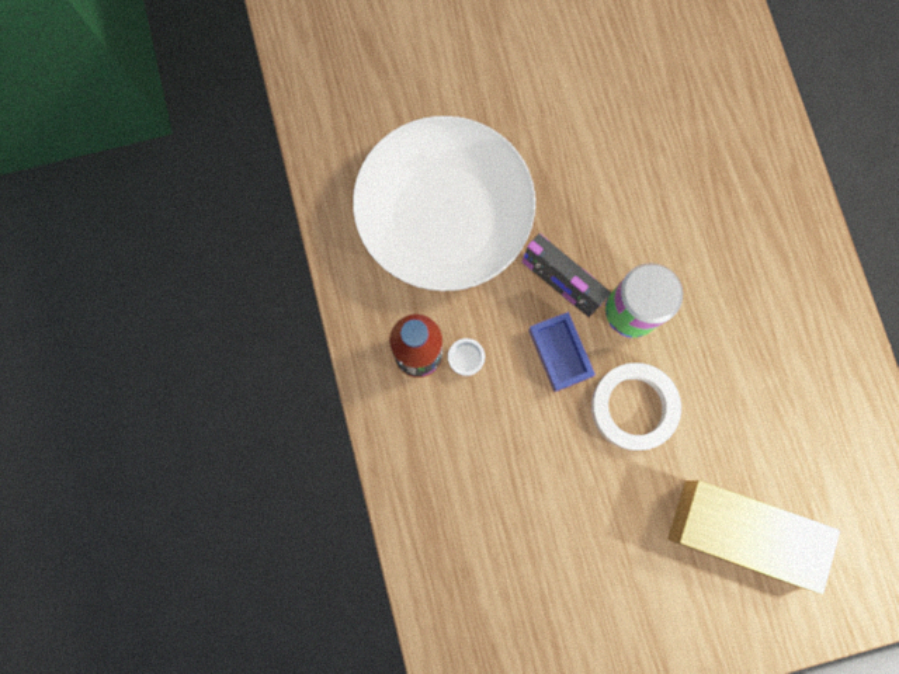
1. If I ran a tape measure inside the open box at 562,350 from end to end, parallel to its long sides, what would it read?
about 7.4 centimetres
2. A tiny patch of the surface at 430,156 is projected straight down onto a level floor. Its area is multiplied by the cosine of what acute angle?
about 32°
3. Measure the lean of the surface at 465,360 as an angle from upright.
about 90°
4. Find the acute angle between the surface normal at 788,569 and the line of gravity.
about 0°
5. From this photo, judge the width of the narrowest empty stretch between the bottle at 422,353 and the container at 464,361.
about 0.8 centimetres
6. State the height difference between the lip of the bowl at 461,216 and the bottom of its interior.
about 5.6 centimetres
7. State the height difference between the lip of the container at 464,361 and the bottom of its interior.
about 2.3 centimetres
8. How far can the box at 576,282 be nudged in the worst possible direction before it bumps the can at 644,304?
about 0.6 centimetres
